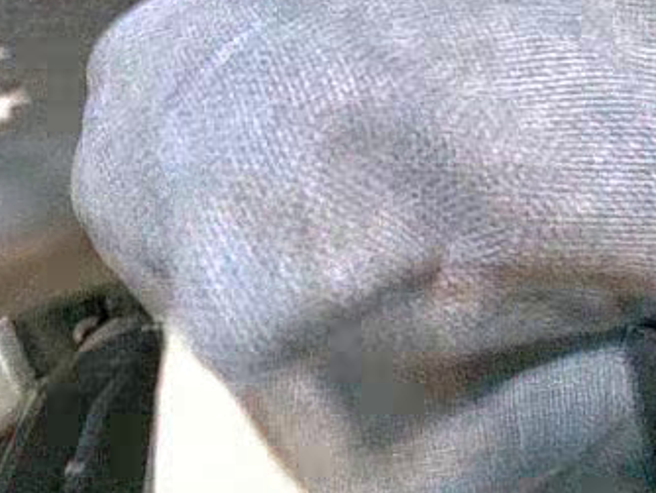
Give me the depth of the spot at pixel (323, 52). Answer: 9.2 centimetres
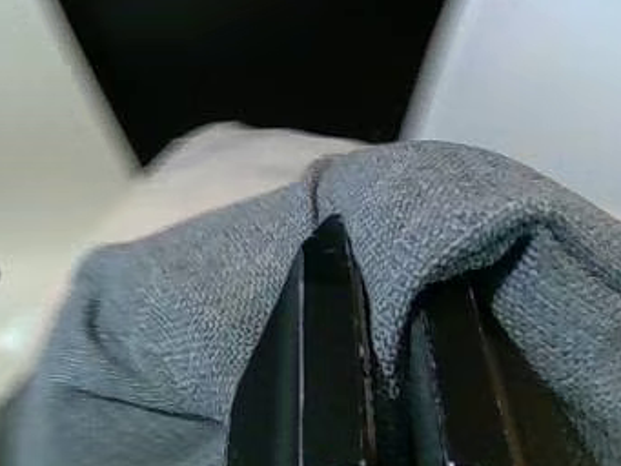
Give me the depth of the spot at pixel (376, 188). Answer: 10.4 centimetres
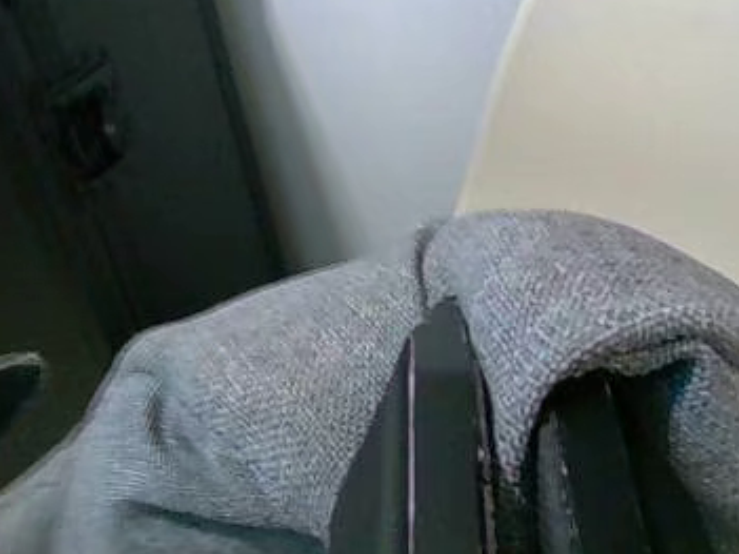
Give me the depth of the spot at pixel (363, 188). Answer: 106.1 centimetres
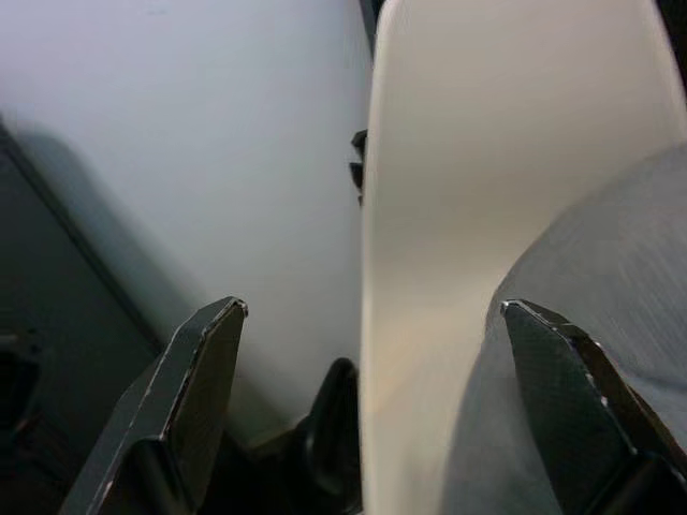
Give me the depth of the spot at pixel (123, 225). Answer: 53.0 centimetres
